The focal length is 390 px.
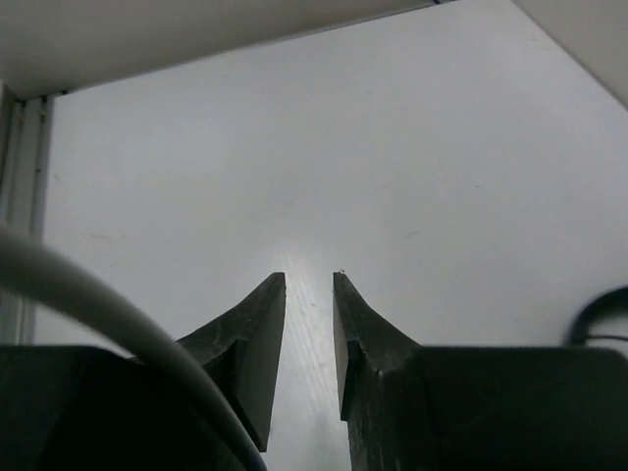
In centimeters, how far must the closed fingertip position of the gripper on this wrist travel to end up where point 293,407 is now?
20.9

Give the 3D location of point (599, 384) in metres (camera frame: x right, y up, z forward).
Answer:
(0.023, -0.013, 0.032)

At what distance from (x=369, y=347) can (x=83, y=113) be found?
0.58 m

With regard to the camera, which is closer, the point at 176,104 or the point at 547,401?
the point at 547,401

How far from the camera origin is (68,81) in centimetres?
57.4

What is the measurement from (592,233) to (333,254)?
10.24 inches

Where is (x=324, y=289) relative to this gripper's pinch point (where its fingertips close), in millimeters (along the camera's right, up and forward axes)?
(7, -35, 218)

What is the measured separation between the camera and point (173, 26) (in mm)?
565

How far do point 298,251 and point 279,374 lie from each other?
0.12 metres

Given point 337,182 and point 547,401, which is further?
point 337,182

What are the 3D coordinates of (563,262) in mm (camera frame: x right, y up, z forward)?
(232, -29, 367)

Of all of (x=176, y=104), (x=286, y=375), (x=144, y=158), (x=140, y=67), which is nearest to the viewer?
(x=286, y=375)

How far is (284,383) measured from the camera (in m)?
0.33

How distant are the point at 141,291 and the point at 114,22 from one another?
408 millimetres

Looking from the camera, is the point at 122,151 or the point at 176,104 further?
the point at 176,104

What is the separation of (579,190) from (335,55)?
1.180 feet

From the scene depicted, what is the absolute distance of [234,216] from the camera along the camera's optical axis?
0.42 meters

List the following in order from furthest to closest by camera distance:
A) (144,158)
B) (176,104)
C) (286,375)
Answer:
(176,104) > (144,158) > (286,375)

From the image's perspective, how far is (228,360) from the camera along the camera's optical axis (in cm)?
7.1

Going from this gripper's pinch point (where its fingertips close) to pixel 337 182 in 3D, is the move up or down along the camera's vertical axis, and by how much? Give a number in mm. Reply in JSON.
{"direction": "up", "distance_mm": 76}

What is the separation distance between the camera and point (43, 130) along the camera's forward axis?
0.52 meters

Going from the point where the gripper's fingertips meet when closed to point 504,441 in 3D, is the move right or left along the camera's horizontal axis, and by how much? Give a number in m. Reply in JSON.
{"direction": "right", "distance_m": 0.020}

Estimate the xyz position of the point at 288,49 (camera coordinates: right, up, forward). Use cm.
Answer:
(-4.9, 26.8, 56.2)

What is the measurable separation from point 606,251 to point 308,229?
29.3 cm

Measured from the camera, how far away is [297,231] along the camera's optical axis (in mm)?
402

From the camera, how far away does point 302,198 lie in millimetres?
423

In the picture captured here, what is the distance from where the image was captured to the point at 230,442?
0.07 m
